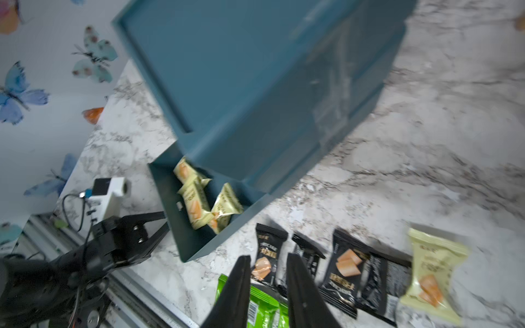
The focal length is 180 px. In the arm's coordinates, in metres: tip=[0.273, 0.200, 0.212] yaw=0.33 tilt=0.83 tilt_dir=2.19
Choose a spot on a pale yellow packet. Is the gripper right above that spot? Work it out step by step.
Pale yellow packet: at (440, 254)
Going straight down, the gripper lands at: (304, 242)
Error right in the image ≈ 0.158 m
Error up in the image ≈ -0.008 m
Image right, in the arm's axes = (cos(yaw), sin(yaw)) = (cos(0.33), sin(0.33)) = (0.946, 0.324)
Image up, in the arm's axes = (-sin(yaw), cos(yaw)) = (-0.324, 0.946)
Move = error right · image right + error up · image up = 0.158 · (0.946, 0.324) + (-0.008) · (-0.324, 0.946) = (0.152, 0.044) m
Target = tip + move = (0.273, 0.200) + (0.152, 0.044) = (0.425, 0.244) m
Distance to move = √(0.152² + 0.044²) = 0.158 m
Lined up (within 0.02 m)? 0.158 ≥ 0.02, so no
